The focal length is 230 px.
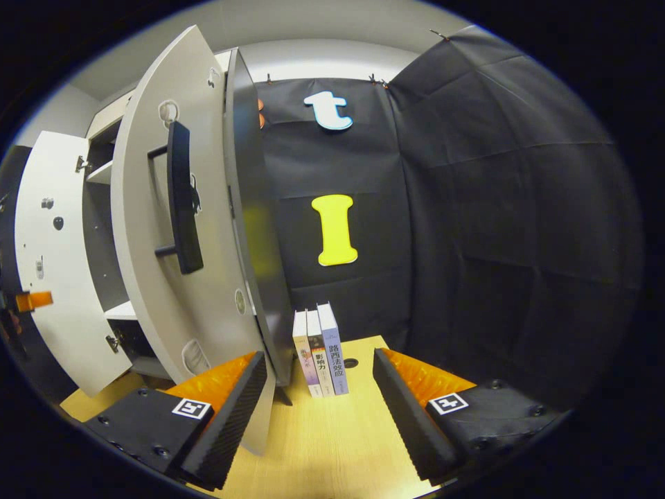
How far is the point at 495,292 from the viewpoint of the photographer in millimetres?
570

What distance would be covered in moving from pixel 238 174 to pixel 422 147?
0.754 m

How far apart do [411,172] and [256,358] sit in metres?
0.949

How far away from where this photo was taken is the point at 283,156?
765 mm

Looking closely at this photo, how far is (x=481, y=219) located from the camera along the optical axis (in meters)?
0.596

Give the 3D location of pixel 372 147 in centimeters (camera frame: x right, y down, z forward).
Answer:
(18.0, -49.6, 85.4)

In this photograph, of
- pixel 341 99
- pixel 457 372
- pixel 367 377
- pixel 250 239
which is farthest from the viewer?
pixel 341 99

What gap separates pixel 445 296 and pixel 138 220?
92.9cm

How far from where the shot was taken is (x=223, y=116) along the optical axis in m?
0.304

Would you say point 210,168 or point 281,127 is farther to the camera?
point 281,127

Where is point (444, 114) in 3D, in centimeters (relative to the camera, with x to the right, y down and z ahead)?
(43.1, -57.1, 59.5)

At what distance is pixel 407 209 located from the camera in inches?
36.28

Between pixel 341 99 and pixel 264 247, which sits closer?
pixel 264 247

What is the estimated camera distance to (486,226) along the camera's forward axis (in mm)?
583

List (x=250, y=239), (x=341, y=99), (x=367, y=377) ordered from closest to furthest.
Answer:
1. (x=250, y=239)
2. (x=367, y=377)
3. (x=341, y=99)

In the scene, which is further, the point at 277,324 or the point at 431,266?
the point at 431,266

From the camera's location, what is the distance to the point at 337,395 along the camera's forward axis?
46.2 cm

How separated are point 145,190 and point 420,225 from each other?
0.916m

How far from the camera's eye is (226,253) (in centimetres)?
29.6

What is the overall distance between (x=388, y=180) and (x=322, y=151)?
308 mm

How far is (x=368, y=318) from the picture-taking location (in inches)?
36.92

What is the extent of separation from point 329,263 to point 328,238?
0.362ft

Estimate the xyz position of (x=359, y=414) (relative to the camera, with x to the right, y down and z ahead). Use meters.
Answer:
(0.077, 0.440, 0.380)
